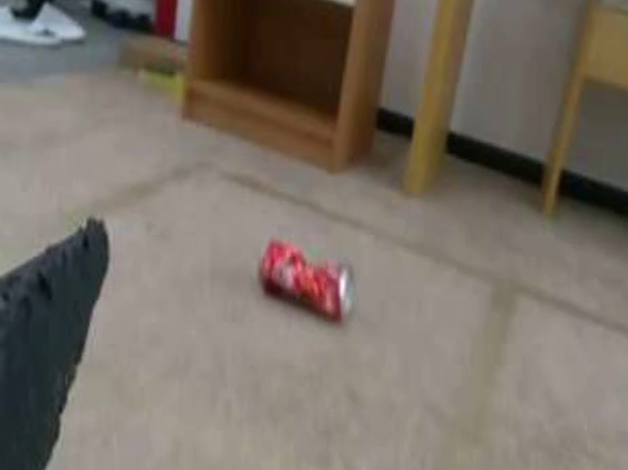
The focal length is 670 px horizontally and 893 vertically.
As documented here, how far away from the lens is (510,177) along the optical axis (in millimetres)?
1784

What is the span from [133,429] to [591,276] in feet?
3.12

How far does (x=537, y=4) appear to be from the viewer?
1737mm

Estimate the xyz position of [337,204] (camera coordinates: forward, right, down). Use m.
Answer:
(1.296, 0.047, -0.045)

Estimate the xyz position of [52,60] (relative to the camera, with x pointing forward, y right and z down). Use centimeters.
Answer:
(177.0, -69.3, -34.8)

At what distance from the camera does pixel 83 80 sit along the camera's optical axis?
1.68 meters

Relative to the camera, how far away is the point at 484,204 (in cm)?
150.5

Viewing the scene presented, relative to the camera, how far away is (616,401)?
2.864ft

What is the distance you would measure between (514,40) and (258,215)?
95.6 cm

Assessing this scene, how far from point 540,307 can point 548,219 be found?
1.526ft

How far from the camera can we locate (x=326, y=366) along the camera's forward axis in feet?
2.63

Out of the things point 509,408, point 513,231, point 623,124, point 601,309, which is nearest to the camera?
point 509,408

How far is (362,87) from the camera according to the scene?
60.50 inches

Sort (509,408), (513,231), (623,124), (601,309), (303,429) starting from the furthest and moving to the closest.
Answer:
(623,124) > (513,231) > (601,309) > (509,408) > (303,429)

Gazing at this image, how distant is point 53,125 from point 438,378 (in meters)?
0.89

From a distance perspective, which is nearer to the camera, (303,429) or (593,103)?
(303,429)

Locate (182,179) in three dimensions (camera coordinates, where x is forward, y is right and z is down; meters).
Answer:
(1.232, -0.242, -0.077)

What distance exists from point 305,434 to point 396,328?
0.27 m

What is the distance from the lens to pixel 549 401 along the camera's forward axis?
83.7 centimetres

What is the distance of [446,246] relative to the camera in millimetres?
1224

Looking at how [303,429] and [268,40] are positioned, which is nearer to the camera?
[303,429]

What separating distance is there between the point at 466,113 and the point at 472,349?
1.02 meters

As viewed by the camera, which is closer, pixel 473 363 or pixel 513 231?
pixel 473 363
